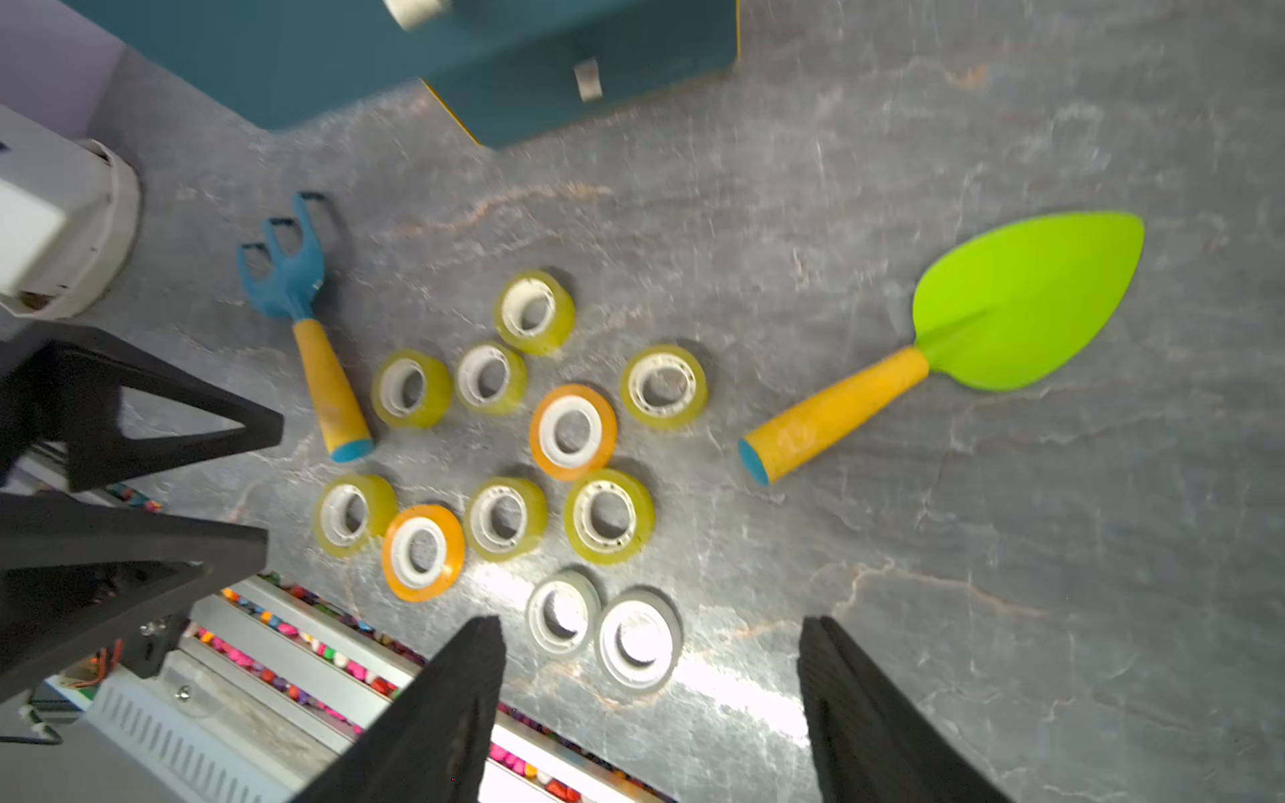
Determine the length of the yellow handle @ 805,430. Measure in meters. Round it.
0.11 meters

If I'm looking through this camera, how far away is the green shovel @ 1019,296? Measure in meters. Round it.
0.23 meters

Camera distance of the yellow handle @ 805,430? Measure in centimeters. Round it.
21 centimeters

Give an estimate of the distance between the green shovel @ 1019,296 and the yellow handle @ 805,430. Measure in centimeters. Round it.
13 centimeters

